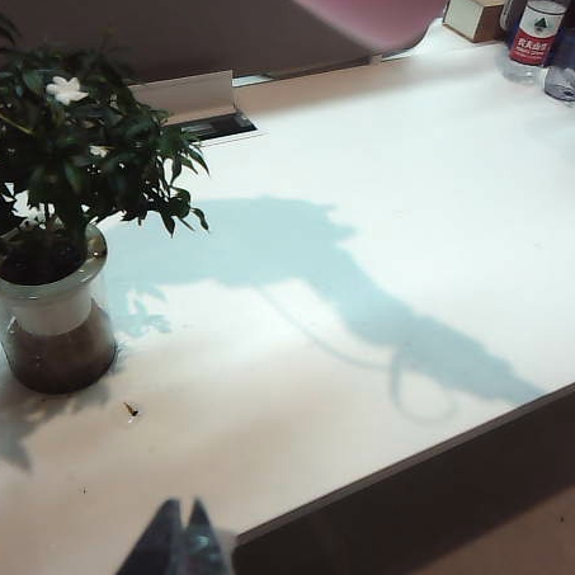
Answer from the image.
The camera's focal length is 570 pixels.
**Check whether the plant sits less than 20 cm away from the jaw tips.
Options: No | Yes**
No

